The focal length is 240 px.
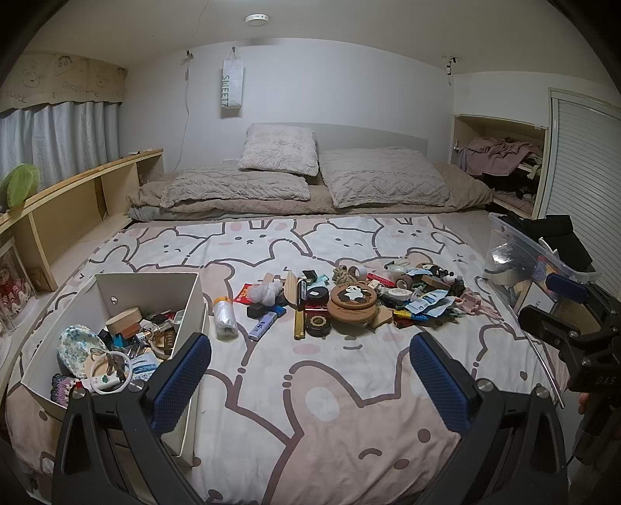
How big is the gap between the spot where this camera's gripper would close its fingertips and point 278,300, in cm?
39.4

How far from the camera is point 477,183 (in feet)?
3.67

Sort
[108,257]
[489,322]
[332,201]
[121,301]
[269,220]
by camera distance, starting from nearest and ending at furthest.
[121,301]
[489,322]
[108,257]
[269,220]
[332,201]

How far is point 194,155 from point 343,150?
87.5cm

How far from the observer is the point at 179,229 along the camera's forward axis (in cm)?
83.1

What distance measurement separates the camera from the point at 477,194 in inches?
43.00

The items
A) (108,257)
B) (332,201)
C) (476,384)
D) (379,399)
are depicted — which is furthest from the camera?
(332,201)

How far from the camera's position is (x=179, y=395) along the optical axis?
7.2cm

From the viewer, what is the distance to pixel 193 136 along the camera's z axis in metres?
1.14

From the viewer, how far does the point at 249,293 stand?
48.3 centimetres

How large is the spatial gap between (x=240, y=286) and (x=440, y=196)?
42.75 inches

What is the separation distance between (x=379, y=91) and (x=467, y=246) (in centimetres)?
108.4

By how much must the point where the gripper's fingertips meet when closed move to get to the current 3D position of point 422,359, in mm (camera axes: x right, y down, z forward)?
(50, 6, -41)

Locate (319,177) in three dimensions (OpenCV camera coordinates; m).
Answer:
(0.057, -0.463, 1.178)

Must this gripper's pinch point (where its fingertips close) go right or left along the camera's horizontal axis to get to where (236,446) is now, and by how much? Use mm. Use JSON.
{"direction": "left", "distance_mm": 95}

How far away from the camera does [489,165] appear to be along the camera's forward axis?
105.4 centimetres

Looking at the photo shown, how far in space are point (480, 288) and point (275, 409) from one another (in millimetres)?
615

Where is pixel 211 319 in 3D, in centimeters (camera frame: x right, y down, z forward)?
(-20.5, 11.0, 46.7)

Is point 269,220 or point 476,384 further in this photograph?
point 269,220

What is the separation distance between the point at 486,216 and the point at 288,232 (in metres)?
1.12

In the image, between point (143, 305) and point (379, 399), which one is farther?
point (143, 305)

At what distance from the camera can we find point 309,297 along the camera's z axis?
496mm

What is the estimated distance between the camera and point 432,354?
83 millimetres

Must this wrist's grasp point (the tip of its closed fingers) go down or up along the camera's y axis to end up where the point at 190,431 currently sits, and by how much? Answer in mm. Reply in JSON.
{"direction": "down", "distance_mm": 177}

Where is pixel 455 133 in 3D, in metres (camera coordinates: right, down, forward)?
(1.071, -0.970, 1.287)

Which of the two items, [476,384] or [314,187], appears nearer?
[476,384]

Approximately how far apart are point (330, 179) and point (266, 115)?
1.815 feet
